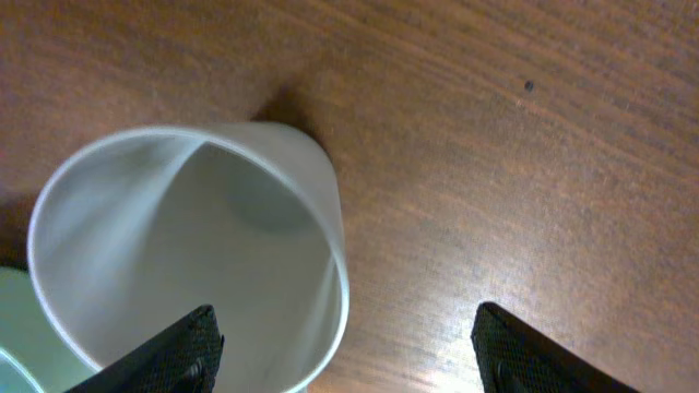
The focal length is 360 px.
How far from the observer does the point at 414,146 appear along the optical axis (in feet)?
0.50

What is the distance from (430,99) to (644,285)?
0.14 meters

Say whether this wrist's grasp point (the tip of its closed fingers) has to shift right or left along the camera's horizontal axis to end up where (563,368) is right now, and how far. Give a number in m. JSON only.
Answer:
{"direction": "right", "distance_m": 0.038}

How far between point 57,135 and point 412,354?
0.672 ft

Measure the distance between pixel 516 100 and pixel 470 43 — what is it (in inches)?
1.19

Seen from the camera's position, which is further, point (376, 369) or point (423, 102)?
point (376, 369)

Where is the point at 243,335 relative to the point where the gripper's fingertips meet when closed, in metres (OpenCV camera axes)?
(-0.036, 0.013, 0.025)

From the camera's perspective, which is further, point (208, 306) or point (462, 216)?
point (462, 216)

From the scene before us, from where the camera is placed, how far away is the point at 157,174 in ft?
0.42

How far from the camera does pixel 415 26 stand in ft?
0.45

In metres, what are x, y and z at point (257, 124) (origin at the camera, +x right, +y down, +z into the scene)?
(-0.037, -0.029, 0.140)

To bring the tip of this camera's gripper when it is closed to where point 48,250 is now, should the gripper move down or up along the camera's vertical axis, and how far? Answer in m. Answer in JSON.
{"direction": "up", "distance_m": 0.020}

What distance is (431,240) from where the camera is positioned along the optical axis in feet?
0.55

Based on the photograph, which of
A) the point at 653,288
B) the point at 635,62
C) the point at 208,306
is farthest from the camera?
the point at 653,288

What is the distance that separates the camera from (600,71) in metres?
0.14

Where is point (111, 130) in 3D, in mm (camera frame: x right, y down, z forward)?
(-108, -30, 159)

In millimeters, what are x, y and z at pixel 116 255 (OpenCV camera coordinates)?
(-75, 19, 113)

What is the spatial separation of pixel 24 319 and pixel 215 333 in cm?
13.5

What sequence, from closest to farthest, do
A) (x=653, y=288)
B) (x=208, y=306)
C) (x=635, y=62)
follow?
1. (x=208, y=306)
2. (x=635, y=62)
3. (x=653, y=288)

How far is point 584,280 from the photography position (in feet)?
0.56

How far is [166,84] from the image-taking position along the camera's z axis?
0.496ft

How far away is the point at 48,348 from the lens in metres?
0.16

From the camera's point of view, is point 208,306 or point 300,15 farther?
point 300,15

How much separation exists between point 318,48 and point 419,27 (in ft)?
0.13

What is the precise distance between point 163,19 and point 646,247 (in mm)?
234

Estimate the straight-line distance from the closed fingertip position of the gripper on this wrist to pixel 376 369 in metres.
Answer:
0.12

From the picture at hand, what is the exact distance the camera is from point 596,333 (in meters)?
0.18
